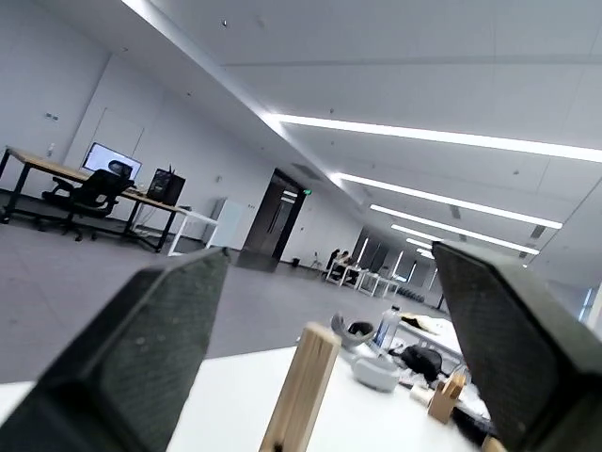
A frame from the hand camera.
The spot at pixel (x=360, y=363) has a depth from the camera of 74.6 cm.
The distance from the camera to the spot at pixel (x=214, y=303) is 8.6 cm.
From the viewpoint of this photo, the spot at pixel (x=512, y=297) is 5.8 cm away.
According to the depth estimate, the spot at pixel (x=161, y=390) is 5.9 cm from the camera.
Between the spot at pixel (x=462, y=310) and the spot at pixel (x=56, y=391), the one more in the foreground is the spot at pixel (x=56, y=391).
